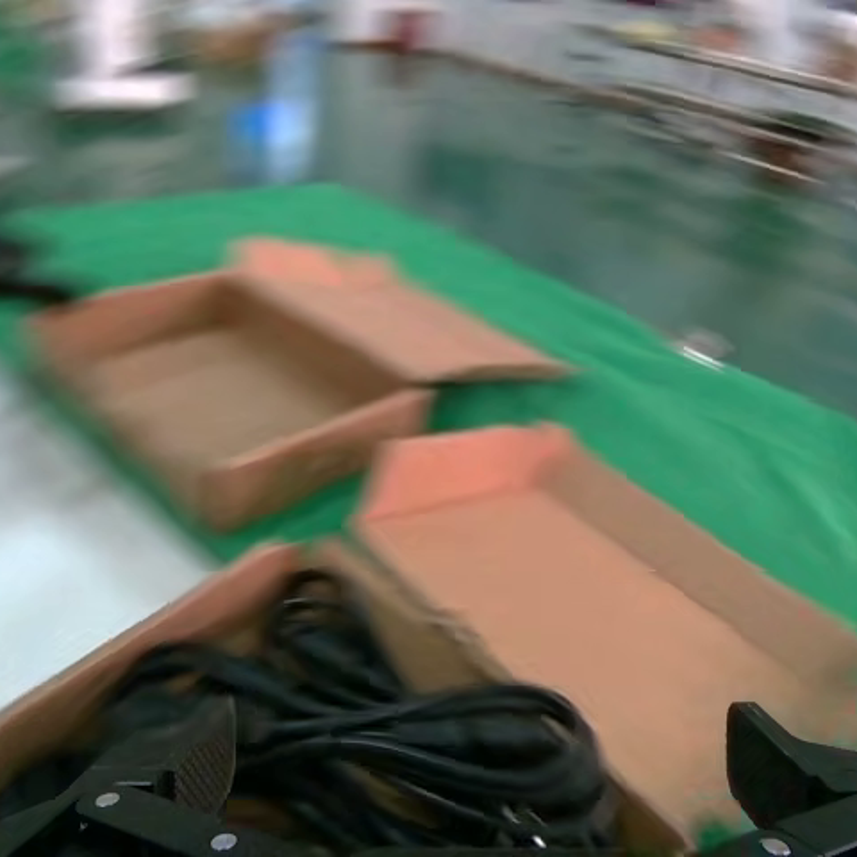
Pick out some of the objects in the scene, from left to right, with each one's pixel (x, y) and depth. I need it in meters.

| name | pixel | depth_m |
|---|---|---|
| brown cardboard box | [265, 381] | 0.591 |
| black cable | [332, 736] | 0.284 |

